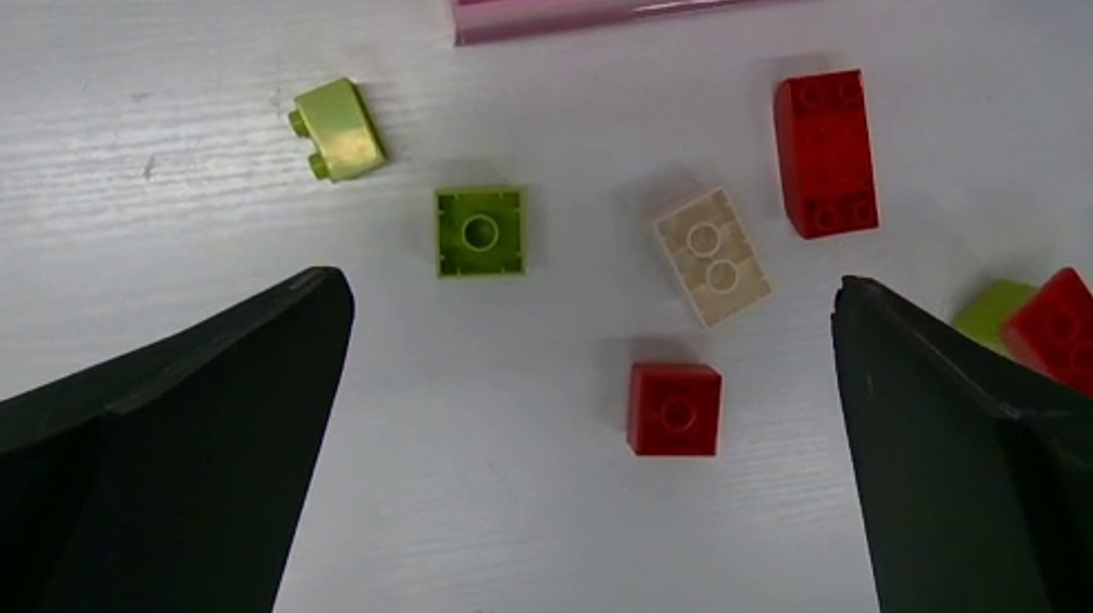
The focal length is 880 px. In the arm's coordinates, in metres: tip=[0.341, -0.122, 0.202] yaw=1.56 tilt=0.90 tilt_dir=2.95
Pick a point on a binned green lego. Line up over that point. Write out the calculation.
Binned green lego: at (478, 218)
Where the gripper would land: (500, 240)
Offset right in the picture ≈ -0.007 m
Offset up in the picture ≈ 0.008 m
Picture right, in the arm's axes = (cos(yaw), sin(yaw)) = (cos(1.56), sin(1.56)) = (0.011, 1.000)
Picture up, in the arm's axes = (-sin(yaw), cos(yaw)) = (-1.000, 0.011)
Move = offset right × picture right + offset up × picture up = -0.007 × (0.011, 1.000) + 0.008 × (-1.000, 0.011) = (-0.008, -0.007) m
Goal = tip + move = (0.341, -0.122) + (-0.008, -0.007) = (0.333, -0.129) m
Length of the move = √((-0.008)² + (-0.007)²) = 0.011 m
Lined up to begin with (within 0.02 m)? 0.011 < 0.02, so yes
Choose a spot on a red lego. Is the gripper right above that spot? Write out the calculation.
Red lego: at (820, 109)
Where the gripper would land: (500, 240)
Offset right in the picture ≈ 0.123 m
Offset up in the picture ≈ 0.050 m
Picture right, in the arm's axes = (cos(yaw), sin(yaw)) = (cos(1.56), sin(1.56)) = (0.011, 1.000)
Picture up, in the arm's axes = (-sin(yaw), cos(yaw)) = (-1.000, 0.011)
Move = offset right × picture right + offset up × picture up = 0.123 × (0.011, 1.000) + 0.050 × (-1.000, 0.011) = (-0.049, 0.124) m
Goal = tip + move = (0.341, -0.122) + (-0.049, 0.124) = (0.292, 0.002) m
Length of the move = √((-0.049)² + 0.124²) = 0.133 m
Lined up (within 0.02 m)? 0.133 ≥ 0.02, so no
